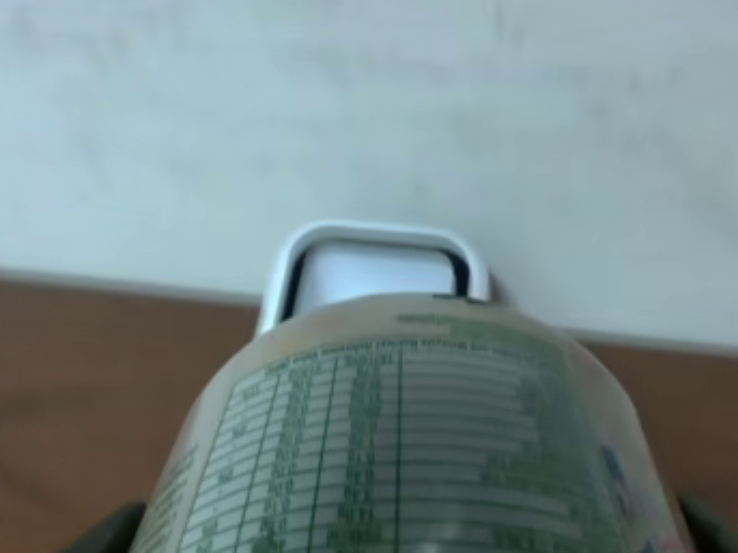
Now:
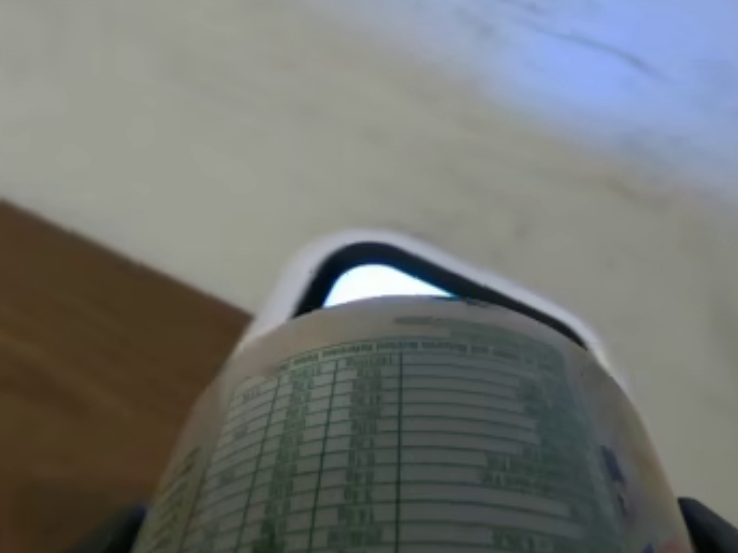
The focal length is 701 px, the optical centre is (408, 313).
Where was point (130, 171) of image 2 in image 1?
[176, 244]
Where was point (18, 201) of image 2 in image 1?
[114, 287]
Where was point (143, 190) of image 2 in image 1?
[188, 253]
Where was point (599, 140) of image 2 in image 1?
[439, 130]
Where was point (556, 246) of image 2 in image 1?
[446, 199]
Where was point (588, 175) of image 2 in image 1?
[443, 151]
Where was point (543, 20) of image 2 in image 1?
[375, 75]
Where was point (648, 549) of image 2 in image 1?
on the gripper
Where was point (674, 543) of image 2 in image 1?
on the gripper
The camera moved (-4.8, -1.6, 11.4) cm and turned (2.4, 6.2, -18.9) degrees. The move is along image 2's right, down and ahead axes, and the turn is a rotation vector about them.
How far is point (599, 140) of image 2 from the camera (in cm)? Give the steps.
Same point in image 1: (439, 130)
Lens distortion: small
With the camera's turn undone = (439, 130) rotated by (-2.4, -6.2, 18.9) degrees = (417, 168)
Parallax in x = 417 - 599 = -182 px
Pixels from centre = 417 - 408 = 9 px
Depth = (focal length × move right - pixels from centre × move ahead) / parallax = (701 × (-4.8) - 9 × 11.4) / (-182) = (-3364.8 - 102.6) / (-182) = -3467.4 / (-182) = 19.1 cm
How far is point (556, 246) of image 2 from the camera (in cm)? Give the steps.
Same point in image 1: (446, 199)
Lens distortion: small
With the camera's turn undone = (446, 199) rotated by (-2.4, -6.2, 18.9) degrees = (401, 235)
Parallax in x = 401 - 556 = -155 px
Pixels from centre = 401 - 408 = -7 px
Depth = (focal length × move right - pixels from centre × move ahead) / parallax = (701 × (-4.8) - (-7) × 11.4) / (-155) = (-3364.8 - (-79.8)) / (-155) = -3285 / (-155) = 21.2 cm
